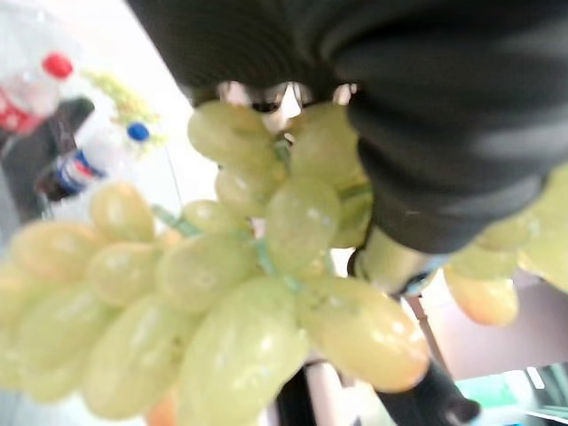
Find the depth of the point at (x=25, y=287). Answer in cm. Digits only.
8.7
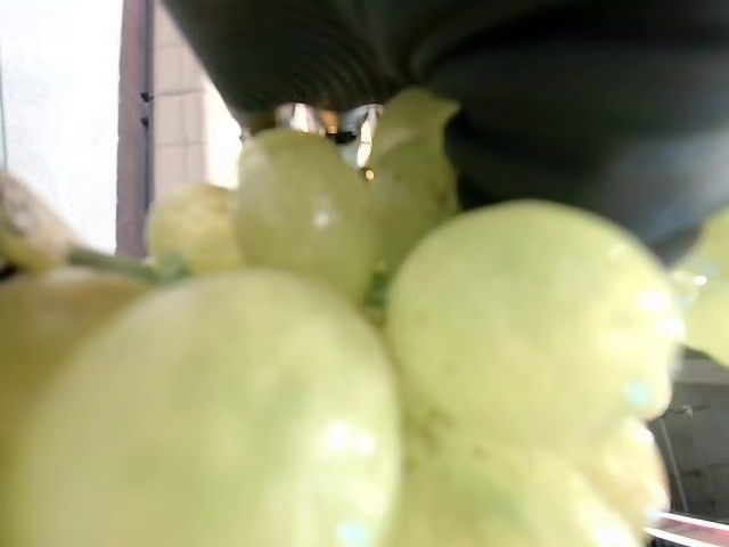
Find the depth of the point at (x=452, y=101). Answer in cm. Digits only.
5.5
